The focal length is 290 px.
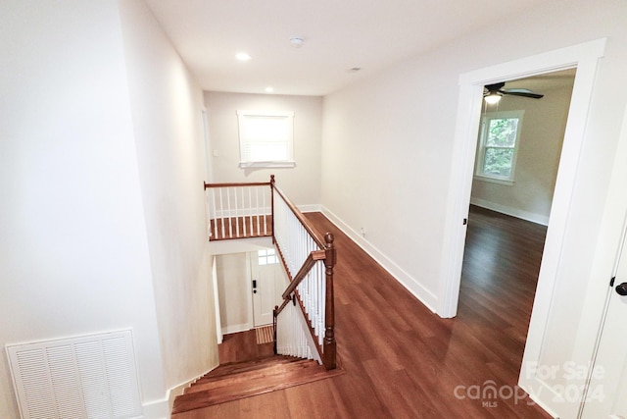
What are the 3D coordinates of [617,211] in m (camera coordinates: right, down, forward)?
(1.54, 0.01, 1.46)

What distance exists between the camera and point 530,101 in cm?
589

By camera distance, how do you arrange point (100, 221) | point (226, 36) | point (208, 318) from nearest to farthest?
point (100, 221), point (226, 36), point (208, 318)

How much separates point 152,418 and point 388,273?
2797 millimetres

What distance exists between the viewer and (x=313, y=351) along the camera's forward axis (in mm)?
2449

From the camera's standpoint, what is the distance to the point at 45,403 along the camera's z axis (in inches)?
65.5

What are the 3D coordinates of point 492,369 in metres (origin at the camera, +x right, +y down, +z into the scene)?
(1.35, 1.20, 2.18)

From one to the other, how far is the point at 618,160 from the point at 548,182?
5261mm

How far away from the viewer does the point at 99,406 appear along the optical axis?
1.76 metres

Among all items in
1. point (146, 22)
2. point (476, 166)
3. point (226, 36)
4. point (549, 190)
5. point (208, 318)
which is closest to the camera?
point (146, 22)

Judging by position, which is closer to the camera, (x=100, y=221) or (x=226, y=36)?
(x=100, y=221)

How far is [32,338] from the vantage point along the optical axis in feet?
5.20

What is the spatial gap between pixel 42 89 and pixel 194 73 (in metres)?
2.78

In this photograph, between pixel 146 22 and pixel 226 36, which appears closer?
pixel 146 22

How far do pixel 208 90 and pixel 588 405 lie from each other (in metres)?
6.18

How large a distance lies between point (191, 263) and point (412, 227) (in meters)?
2.48

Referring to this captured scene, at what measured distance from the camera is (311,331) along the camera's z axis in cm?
243

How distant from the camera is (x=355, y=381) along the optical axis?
2.04m

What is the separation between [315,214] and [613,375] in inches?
209

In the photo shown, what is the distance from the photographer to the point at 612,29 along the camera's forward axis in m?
1.48

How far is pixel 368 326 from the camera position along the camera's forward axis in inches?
106

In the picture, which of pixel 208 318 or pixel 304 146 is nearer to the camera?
pixel 208 318

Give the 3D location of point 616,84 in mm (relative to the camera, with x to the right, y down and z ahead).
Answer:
(1521, -624, 1452)
